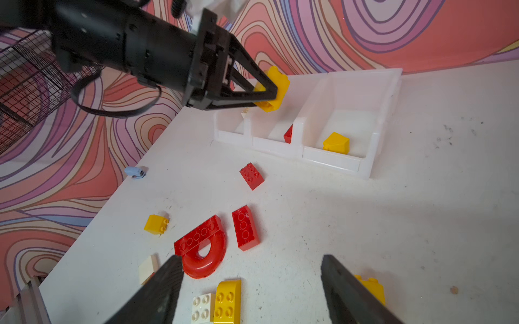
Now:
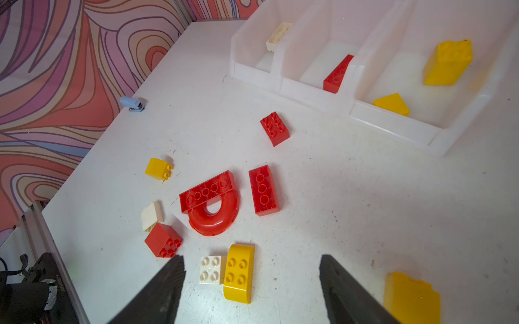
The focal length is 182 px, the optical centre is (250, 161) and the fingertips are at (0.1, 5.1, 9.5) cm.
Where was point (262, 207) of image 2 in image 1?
[244, 241]
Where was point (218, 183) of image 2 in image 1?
[207, 227]
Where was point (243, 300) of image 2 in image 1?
out of view
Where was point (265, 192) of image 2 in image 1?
[245, 228]
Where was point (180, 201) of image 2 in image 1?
[175, 249]
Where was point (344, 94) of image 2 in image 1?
[295, 143]
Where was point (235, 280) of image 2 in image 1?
[223, 313]
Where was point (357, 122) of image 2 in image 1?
[309, 162]
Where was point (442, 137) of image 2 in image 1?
[363, 164]
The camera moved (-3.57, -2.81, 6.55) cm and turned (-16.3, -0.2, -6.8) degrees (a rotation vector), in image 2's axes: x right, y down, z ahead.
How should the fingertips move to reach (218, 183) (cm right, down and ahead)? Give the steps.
In image 1: (207, 227)
Lens distortion: small, but non-square pixels can throw off triangulation
Estimated depth ≈ 30.4 cm
Right of the camera ≈ -5.3 cm
Down from the camera ≈ 3.4 cm
From the fingertips = (right, down, depth) - fingertips = (-5.3, 3.4, 30.4) - (0.1, 5.1, 9.5) = (-5.4, -1.7, 20.9) cm
Between the fingers? no
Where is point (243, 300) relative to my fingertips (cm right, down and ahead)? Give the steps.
In image 1: out of view, so can't triangulate
Estimated depth ≈ 22.6 cm
Right of the camera ≈ -0.9 cm
Down from the camera ≈ 16.1 cm
From the fingertips = (right, down, depth) - fingertips = (-0.9, 16.1, 22.6) - (0.1, 5.1, 9.5) = (-1.0, 11.0, 13.1) cm
Between the fingers? no
